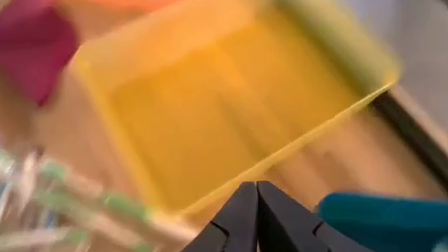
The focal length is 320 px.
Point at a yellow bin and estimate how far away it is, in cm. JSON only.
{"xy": [228, 76], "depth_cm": 35.9}
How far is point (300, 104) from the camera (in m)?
0.34
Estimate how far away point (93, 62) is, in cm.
30.8
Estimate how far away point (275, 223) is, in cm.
7.6
